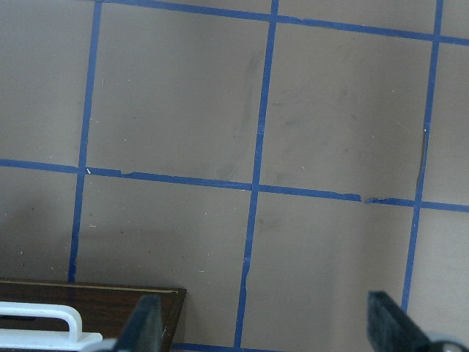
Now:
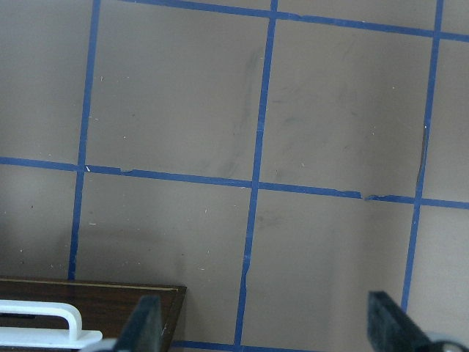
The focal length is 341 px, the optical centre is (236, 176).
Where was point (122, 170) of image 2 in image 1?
[123, 172]
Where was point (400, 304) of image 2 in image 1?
[400, 305]
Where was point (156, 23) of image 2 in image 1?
[157, 26]
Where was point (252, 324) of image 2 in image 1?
[252, 327]
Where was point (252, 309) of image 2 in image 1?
[252, 312]
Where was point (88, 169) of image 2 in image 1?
[88, 171]
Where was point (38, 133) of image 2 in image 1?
[39, 135]
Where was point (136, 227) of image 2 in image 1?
[136, 229]
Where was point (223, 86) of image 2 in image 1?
[224, 89]
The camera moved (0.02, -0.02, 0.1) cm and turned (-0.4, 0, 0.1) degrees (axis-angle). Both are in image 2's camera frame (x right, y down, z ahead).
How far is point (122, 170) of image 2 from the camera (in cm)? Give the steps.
Same point in image 1: (123, 172)
Lens distortion: small
With the camera's turn undone = (123, 172) rotated by (0.4, 0, -0.1) degrees = (123, 170)
Disparity in x = 123 - 122 = 1 px, too small to triangulate
Depth by eye ≈ 48.1 cm
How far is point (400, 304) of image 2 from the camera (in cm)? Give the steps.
Same point in image 1: (400, 305)
Lens distortion: small
With the camera's turn undone = (400, 305) rotated by (0.4, 0, -0.1) degrees = (400, 302)
Disparity in y = 302 - 304 = -2 px, too small to triangulate
Depth by eye ≈ 50.3 cm
